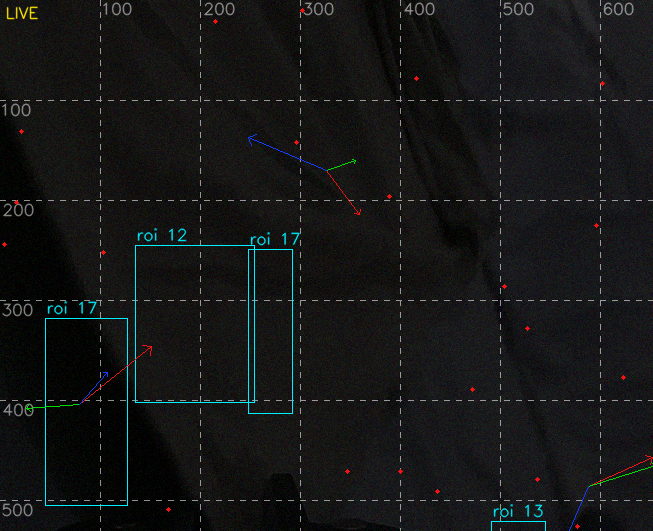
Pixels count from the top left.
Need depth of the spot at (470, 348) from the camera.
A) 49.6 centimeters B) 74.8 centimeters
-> A
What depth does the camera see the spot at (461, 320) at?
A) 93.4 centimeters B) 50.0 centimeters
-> B
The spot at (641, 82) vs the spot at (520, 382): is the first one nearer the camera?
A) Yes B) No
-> B
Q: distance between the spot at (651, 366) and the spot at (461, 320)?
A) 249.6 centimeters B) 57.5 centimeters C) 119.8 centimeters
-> B
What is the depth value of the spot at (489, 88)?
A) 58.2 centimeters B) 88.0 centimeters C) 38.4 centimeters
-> B
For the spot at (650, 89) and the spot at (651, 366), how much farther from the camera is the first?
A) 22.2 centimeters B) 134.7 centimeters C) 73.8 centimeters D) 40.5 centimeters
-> D
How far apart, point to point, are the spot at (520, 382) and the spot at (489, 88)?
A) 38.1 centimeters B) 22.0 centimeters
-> A
